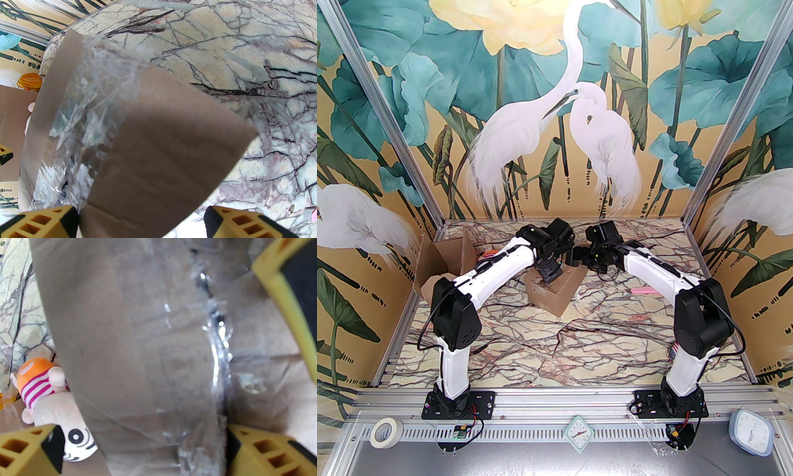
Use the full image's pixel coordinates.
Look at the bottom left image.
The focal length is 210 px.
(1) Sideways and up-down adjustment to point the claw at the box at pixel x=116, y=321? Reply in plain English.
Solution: Needs 0.4 centimetres left and 5.2 centimetres up to point at the box at pixel x=116, y=321.
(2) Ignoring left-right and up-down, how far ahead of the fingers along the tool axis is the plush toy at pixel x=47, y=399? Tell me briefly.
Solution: That'd be 13.0 centimetres.
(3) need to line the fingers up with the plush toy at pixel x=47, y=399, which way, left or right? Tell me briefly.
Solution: left
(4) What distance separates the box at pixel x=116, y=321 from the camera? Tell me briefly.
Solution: Somewhere near 7.7 centimetres.
